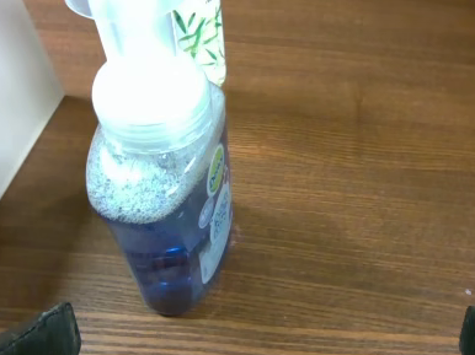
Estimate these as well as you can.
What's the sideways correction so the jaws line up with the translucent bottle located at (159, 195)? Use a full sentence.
The left/right gap between the gripper fingers and the translucent bottle located at (159, 195) measures 4.4 cm left.
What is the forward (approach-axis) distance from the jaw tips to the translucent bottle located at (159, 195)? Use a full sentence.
Depth-wise, along the approach, the translucent bottle located at (159, 195) lies in front of the fingers by 5.7 cm.
